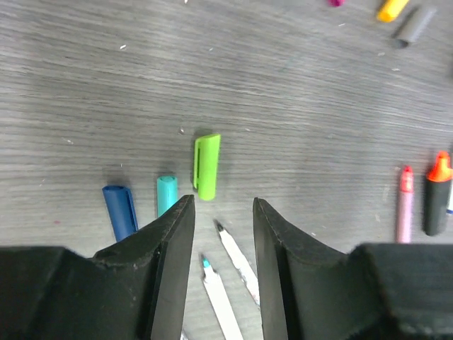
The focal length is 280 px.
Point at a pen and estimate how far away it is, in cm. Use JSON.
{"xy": [213, 282], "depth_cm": 20.6}
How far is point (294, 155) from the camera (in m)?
0.206
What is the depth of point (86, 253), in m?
0.168
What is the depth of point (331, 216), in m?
0.241
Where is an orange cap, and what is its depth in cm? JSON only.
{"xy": [441, 173], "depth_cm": 26.3}
